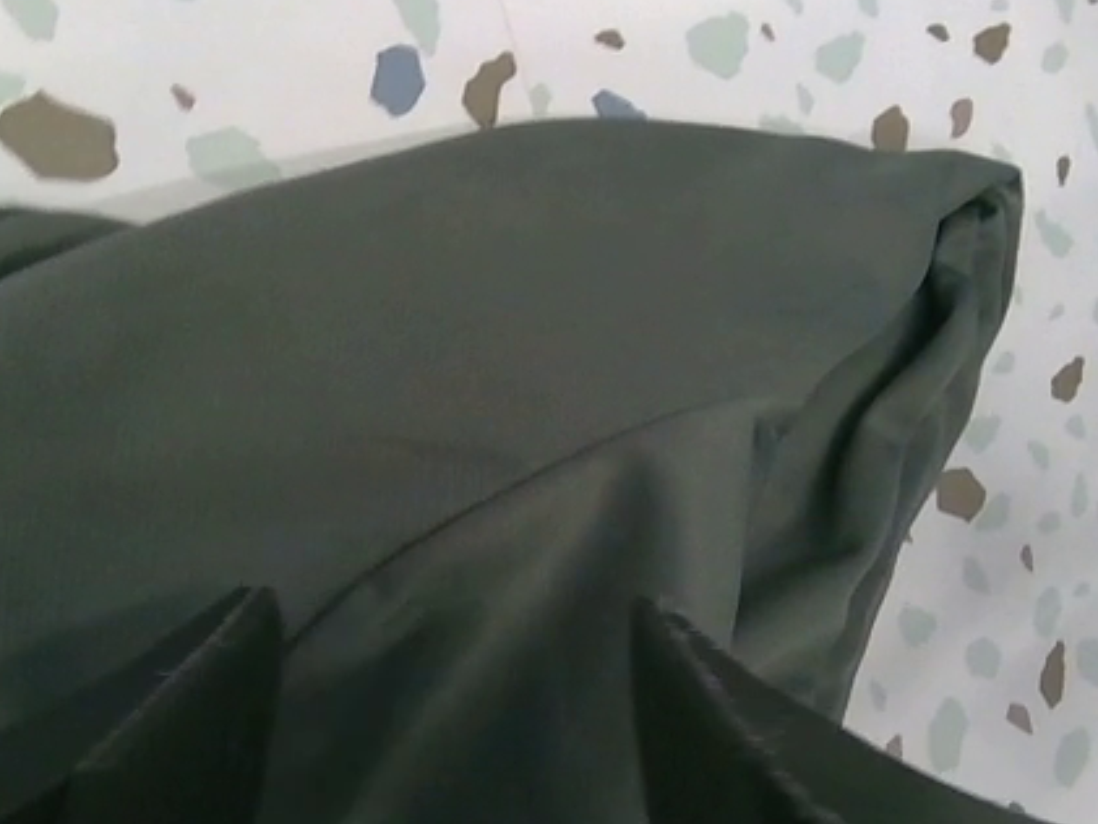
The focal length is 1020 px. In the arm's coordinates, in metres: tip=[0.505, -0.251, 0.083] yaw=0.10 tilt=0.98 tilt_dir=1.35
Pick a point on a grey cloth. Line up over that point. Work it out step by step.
Grey cloth: at (478, 392)
Where the gripper would land: (386, 598)
Offset right in the image ≈ 0.021 m
Offset up in the image ≈ 0.037 m
Image right, in the arm's axes = (cos(yaw), sin(yaw)) = (cos(0.10), sin(0.10)) = (0.995, 0.100)
Image up, in the arm's axes = (-sin(yaw), cos(yaw)) = (-0.100, 0.995)
Move = offset right × image right + offset up × image up = 0.021 × (0.995, 0.100) + 0.037 × (-0.100, 0.995) = (0.017, 0.039) m
Goal = tip + move = (0.505, -0.251) + (0.017, 0.039) = (0.522, -0.212) m
Length of the move = √(0.017² + 0.039²) = 0.043 m
Lined up already (within 0.02 m)? 0.043 ≥ 0.02, so no
